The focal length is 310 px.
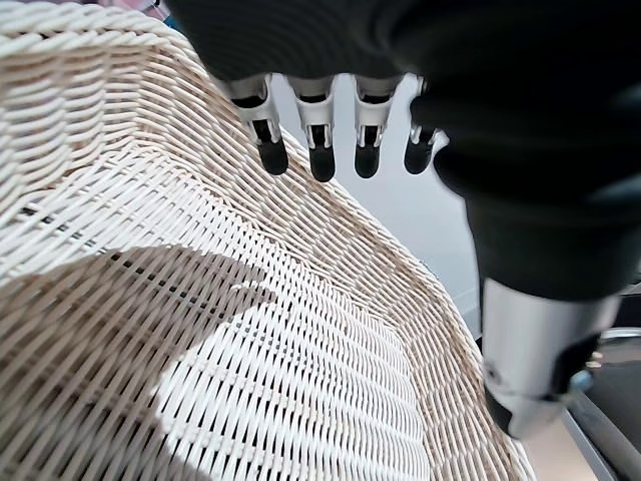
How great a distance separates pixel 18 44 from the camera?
9.4 centimetres

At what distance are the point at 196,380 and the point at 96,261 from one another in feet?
0.213

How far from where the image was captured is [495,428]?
0.212 meters

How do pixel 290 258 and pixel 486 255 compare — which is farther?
pixel 290 258

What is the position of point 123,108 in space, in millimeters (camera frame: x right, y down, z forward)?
(-109, -80, 168)

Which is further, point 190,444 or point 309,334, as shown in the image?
point 309,334

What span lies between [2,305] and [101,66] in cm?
10.9

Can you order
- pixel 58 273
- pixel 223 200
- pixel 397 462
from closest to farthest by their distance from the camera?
pixel 58 273 < pixel 397 462 < pixel 223 200

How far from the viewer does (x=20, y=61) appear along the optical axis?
0.098m

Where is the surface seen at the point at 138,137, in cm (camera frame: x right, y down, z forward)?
(-11.1, -7.2, 18.6)

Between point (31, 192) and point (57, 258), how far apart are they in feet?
0.103

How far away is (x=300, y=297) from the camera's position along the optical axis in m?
0.220

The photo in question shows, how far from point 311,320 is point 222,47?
0.554ft

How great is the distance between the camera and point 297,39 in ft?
0.211

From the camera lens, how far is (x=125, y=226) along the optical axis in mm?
151

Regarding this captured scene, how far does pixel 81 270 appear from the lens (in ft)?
0.409

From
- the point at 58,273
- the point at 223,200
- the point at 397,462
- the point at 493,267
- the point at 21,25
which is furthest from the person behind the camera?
the point at 223,200

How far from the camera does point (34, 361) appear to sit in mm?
98

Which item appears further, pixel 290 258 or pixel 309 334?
pixel 290 258

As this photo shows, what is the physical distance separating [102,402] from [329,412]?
11.3 cm

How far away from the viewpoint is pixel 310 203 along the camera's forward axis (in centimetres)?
23.1

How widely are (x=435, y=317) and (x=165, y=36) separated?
0.278 m

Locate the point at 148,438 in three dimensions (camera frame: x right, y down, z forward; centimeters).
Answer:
(-6.2, 6.2, 10.9)
